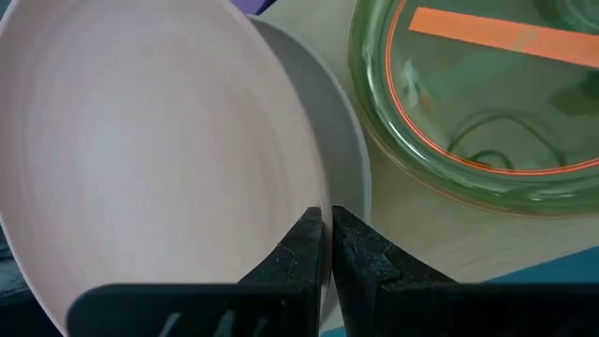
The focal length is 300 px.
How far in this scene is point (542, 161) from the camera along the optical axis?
0.127 meters

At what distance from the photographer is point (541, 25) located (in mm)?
130

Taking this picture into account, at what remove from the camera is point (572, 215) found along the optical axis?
0.123 m

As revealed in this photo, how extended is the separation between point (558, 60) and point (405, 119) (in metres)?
0.065

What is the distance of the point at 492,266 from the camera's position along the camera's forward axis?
13.4 centimetres

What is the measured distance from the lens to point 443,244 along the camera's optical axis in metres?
0.142

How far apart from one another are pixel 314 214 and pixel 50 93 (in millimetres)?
147

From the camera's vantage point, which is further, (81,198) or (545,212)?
(81,198)

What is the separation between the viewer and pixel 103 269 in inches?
6.39

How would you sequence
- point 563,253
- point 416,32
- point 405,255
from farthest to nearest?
point 416,32
point 563,253
point 405,255

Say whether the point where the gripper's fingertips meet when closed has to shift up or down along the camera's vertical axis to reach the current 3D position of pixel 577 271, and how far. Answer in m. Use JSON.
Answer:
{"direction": "down", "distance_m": 0.022}

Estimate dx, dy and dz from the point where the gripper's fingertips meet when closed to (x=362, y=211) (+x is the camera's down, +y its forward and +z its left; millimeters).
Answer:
(1, 47, -21)

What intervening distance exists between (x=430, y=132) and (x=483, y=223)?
48 mm

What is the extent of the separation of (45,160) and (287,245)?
157mm

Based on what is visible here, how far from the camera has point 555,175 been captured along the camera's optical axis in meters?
0.124

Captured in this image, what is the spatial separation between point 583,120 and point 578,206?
3.5 cm

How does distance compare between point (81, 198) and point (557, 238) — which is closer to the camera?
point (557, 238)

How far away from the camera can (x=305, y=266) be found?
0.065 metres

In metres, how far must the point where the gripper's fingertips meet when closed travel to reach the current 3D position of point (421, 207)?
0.061

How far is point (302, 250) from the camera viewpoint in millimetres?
71

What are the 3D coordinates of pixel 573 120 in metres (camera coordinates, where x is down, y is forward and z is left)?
(-0.021, 0.124, -0.112)

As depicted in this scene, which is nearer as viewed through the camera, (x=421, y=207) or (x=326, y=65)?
(x=421, y=207)

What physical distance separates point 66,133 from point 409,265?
0.174 m

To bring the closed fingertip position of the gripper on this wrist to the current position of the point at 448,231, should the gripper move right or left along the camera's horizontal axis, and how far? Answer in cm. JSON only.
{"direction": "right", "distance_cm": 5.9}

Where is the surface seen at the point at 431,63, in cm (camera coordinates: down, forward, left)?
(-5.3, 14.8, -6.4)

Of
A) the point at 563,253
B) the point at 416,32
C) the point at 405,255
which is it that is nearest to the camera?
the point at 405,255

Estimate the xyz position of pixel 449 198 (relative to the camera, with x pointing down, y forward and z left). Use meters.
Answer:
(0.013, 0.142, -0.070)
